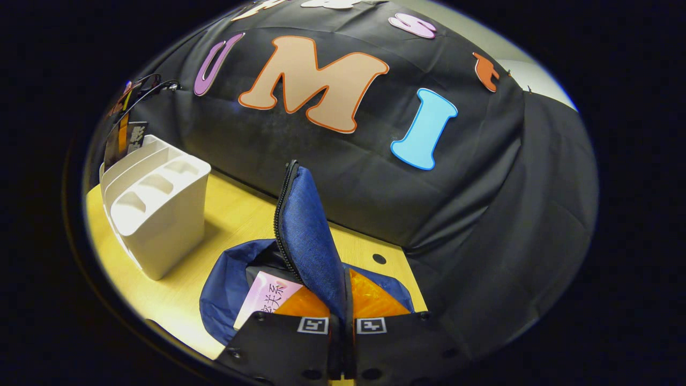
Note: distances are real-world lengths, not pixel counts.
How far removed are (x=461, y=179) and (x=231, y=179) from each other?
90.2 cm

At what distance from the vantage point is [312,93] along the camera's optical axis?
1.343 ft

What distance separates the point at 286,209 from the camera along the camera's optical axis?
107 mm

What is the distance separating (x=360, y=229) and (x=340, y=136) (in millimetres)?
388

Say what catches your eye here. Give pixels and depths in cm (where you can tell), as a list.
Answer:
- blue schoolbag (307, 242): 9.8 cm
- pink book (266, 297)

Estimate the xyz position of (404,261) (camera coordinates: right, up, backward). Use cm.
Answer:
(23.9, -28.5, -60.1)

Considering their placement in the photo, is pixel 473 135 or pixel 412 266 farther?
pixel 412 266

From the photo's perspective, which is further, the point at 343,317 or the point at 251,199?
the point at 251,199

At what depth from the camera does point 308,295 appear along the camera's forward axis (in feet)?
0.297

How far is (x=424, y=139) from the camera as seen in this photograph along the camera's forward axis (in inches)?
19.08

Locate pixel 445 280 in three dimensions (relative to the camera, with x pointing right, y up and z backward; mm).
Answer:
(520, -481, -669)

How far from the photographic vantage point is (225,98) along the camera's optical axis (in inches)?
15.10

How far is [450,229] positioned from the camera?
628 mm

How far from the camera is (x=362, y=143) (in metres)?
0.499

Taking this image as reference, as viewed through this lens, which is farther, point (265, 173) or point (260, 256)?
point (265, 173)

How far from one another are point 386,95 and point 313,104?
22.0 cm

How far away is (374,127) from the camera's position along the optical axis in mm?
476

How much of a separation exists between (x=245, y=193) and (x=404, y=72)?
28.81 inches
